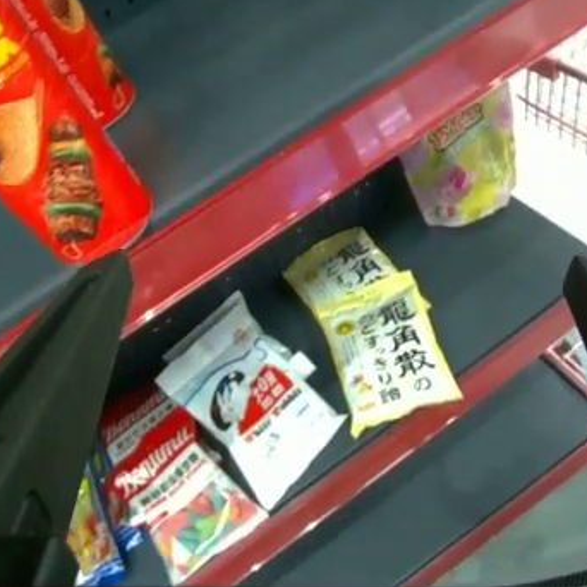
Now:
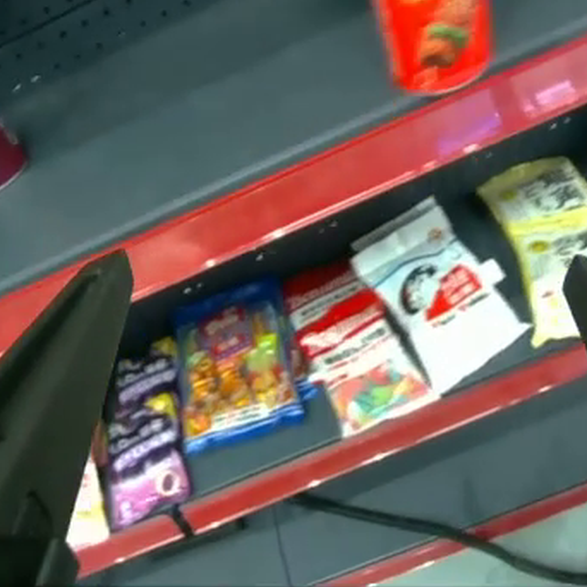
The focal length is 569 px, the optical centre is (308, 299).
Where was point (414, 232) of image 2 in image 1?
[219, 336]
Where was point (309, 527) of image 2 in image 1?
out of view
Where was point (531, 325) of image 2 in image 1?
[347, 415]
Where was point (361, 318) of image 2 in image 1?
[173, 445]
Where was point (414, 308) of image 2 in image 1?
[226, 422]
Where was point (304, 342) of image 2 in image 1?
[118, 483]
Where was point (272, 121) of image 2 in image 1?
out of view
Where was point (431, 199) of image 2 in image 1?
[237, 294]
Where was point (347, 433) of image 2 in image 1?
[176, 580]
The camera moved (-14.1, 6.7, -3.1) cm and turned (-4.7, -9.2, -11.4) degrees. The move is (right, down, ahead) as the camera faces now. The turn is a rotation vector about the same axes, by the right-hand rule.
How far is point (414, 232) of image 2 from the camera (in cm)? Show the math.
Same point in image 1: (219, 336)
Lens distortion: small
Without the rotation = (219, 336) rotated by (4.7, 9.2, 11.4) degrees = (310, 280)
Shift in x = 310 - 414 = -104 px
Pixels from centre = 310 - 308 = 2 px
Depth = (focal length * move right - pixels from centre * move ahead) / shift = (569 * (-14.1) - 2 * (-3.1)) / (-104) = (-8022.9 - (-6.2)) / (-104) = -8016.7 / (-104) = 77.1 cm
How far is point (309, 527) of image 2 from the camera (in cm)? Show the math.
Same point in image 1: out of view, so can't triangulate
Estimated depth ~ 103.3 cm
